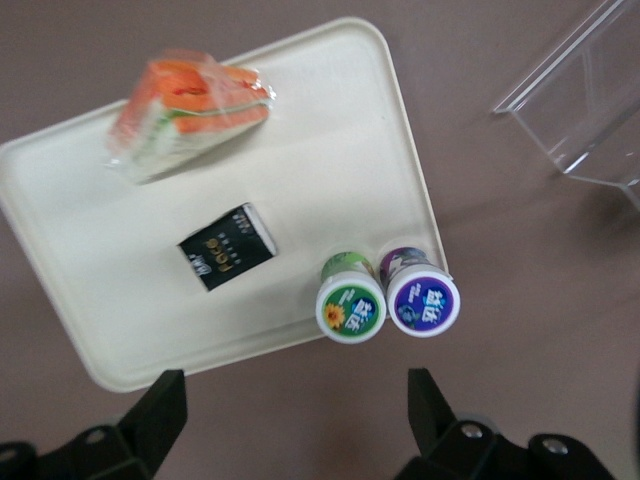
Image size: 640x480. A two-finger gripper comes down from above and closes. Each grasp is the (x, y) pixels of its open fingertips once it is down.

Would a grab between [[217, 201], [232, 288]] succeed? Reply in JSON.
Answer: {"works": true}

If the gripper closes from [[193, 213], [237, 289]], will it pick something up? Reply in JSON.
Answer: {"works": true}

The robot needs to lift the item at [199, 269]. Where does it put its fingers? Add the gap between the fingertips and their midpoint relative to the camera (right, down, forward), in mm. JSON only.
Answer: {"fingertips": [[208, 210], [252, 276]], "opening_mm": 76, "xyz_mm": [-90, 3, 373]}

